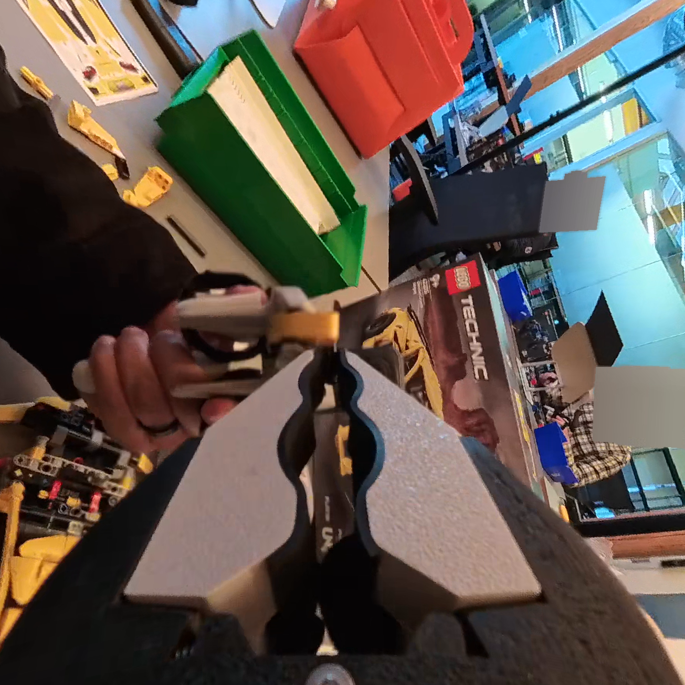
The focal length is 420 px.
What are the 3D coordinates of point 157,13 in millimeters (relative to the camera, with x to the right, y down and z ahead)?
(-229, -398, 583)

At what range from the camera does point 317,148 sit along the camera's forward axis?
2.283ft

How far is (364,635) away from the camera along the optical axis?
95 mm

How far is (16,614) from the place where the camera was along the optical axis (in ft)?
0.647

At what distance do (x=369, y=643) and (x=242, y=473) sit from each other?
2.22 inches

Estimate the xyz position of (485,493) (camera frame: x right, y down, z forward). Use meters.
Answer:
(0.027, 0.030, 0.078)

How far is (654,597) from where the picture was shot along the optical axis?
2.747 meters

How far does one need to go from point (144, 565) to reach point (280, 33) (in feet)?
3.590

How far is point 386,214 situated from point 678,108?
6045mm

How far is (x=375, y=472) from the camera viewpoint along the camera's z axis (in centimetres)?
8.3

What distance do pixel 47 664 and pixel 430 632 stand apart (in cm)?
5.1

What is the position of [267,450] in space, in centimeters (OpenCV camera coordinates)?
(-1.6, 2.4, 8.9)

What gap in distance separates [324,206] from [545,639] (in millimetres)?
726

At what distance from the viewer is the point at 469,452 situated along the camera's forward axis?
0.291 feet

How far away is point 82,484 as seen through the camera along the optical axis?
283 mm

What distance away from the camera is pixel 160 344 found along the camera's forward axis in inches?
8.52

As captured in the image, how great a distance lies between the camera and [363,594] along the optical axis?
0.092m
